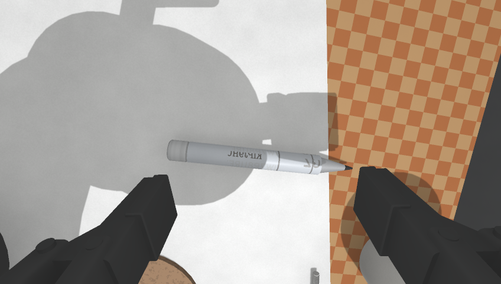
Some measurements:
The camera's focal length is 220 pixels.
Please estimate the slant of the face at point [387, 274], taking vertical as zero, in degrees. 6
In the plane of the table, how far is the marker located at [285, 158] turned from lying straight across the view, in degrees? 7
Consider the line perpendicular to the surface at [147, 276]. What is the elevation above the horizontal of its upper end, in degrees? 90
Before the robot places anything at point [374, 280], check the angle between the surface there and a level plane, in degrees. 84
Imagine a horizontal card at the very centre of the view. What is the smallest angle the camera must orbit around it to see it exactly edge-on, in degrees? 81
